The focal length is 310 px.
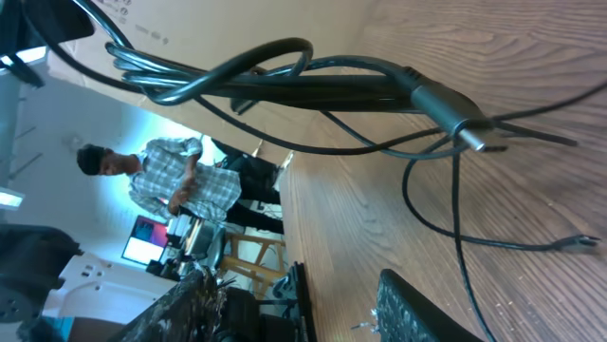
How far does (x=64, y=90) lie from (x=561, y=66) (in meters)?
4.307

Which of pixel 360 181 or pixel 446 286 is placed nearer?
pixel 446 286

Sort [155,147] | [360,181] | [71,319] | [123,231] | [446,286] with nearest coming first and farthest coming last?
[446,286] < [71,319] < [360,181] < [155,147] < [123,231]

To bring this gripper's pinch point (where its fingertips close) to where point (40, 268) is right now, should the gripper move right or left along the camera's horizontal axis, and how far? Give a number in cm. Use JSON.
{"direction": "left", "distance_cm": 28.8}

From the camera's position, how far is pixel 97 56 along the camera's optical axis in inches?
28.93

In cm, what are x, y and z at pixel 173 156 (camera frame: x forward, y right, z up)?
(194.2, -80.8, 8.4)

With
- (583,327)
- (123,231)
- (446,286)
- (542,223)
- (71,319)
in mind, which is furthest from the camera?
(123,231)

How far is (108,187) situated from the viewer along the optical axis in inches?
148.39

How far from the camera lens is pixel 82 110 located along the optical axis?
3.481 metres

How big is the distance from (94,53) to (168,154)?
1262mm

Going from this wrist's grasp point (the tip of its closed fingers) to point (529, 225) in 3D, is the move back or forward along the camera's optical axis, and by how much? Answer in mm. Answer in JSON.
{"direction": "forward", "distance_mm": 166}

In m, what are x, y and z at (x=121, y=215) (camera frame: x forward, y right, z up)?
(3.876, -2.270, -0.578)

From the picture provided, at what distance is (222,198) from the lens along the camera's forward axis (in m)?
2.028

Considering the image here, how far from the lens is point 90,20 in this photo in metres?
0.209

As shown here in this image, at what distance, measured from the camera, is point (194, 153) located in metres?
1.971

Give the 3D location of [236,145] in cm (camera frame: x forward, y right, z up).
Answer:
(94.8, -19.8, 7.3)

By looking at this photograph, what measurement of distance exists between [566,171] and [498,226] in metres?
0.071

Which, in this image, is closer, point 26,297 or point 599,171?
point 599,171

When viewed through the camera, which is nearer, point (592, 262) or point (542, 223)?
point (592, 262)

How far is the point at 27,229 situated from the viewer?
37.0cm

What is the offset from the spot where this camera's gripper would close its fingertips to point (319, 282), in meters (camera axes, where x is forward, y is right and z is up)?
(0.436, 0.031, -0.160)

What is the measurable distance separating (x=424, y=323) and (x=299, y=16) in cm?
84.3

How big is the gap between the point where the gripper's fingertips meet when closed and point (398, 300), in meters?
0.032

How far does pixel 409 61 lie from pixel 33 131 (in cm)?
437.0

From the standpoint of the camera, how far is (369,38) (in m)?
0.741

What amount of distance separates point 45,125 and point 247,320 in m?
4.217

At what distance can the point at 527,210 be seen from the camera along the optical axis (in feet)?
0.877
